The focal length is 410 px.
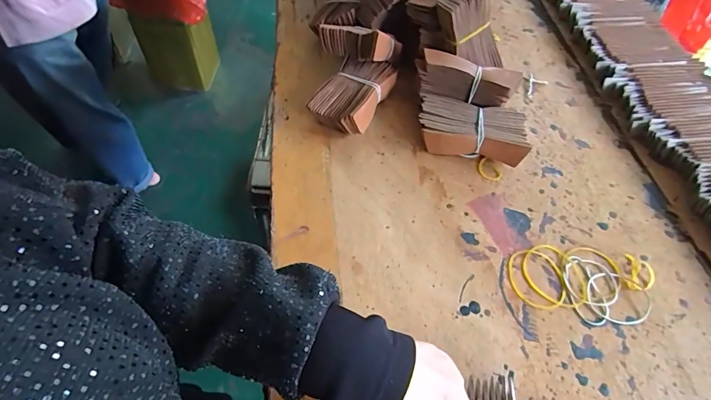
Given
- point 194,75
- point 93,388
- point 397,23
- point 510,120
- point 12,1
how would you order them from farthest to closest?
point 194,75
point 12,1
point 397,23
point 510,120
point 93,388

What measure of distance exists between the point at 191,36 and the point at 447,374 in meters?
1.627

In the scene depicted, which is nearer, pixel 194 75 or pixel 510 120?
pixel 510 120

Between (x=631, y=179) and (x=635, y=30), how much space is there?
11.40 inches

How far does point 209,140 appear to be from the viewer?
1.646m

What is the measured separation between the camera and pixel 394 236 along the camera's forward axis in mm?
434

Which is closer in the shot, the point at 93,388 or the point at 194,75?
the point at 93,388

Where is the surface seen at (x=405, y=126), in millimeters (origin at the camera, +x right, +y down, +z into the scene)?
(64, -95, 523)

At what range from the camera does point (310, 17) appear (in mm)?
642

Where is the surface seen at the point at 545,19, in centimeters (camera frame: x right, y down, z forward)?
(32.4, -30.8, 69.3)

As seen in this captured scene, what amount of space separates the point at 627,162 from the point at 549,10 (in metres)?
0.329

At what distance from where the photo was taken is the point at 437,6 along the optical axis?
0.505 meters

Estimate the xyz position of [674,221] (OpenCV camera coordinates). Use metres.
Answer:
(0.365, 0.025, 0.466)

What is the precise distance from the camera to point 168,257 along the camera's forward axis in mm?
262

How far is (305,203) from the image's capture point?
45.1cm

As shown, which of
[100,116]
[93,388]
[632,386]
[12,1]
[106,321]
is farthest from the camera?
[100,116]

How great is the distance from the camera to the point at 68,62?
92.8cm

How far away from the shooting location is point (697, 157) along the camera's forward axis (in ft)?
1.589

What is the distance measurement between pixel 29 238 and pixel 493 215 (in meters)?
0.409

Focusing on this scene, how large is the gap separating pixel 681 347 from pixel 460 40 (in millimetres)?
403

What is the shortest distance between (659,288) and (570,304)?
10.3 cm

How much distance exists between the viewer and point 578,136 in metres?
0.533
